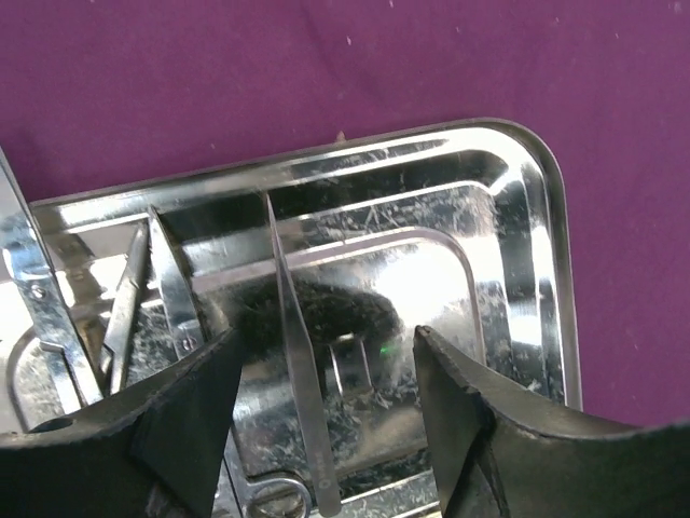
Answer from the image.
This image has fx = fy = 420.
Depth to the point at (106, 457), please. ~63 mm
What depth does the camera see the point at (452, 368) at? ~103 mm
Order the point at (548, 113) and the point at (69, 368) by distance to the camera: which is closest? the point at (69, 368)
What depth does the camera see the point at (625, 493) at? ~44 mm
